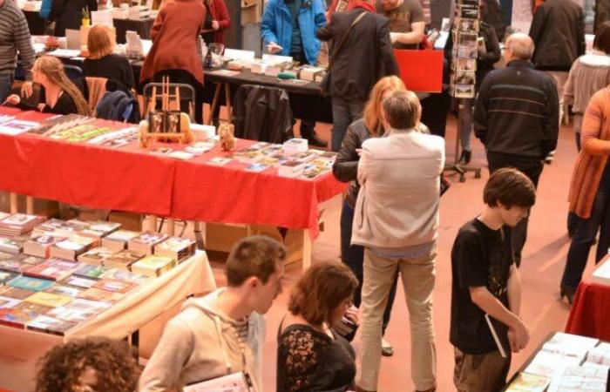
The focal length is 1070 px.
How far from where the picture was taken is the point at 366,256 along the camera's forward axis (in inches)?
195

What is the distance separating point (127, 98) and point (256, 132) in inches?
37.7

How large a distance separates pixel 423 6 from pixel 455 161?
9.19ft

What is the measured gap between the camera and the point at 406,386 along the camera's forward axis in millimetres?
5293

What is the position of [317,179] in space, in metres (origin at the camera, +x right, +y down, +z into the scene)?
(0.07, -0.10, 6.27)

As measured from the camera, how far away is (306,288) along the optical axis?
346 centimetres

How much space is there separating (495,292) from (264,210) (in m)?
2.41

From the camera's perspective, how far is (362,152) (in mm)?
4793

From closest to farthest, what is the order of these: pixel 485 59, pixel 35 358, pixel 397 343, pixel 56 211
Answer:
1. pixel 35 358
2. pixel 397 343
3. pixel 56 211
4. pixel 485 59

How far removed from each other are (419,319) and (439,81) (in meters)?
4.35

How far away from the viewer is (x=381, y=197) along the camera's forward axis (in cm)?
474

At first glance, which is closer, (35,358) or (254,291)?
(254,291)

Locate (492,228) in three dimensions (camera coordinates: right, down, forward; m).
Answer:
(0.71, 0.12, 4.04)

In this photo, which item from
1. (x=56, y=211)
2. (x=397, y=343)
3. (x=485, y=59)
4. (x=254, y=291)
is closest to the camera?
(x=254, y=291)

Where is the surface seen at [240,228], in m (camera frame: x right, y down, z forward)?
(-0.41, 0.21, 6.84)

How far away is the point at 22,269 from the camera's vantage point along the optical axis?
16.1 ft

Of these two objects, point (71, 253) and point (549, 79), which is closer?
point (71, 253)

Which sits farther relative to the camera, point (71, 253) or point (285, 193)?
point (285, 193)

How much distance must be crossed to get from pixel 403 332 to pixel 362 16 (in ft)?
9.36

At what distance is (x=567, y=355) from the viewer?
4117mm

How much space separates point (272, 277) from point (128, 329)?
1.59 metres

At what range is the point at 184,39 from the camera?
8.78 metres

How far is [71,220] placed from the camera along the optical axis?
5.64 meters
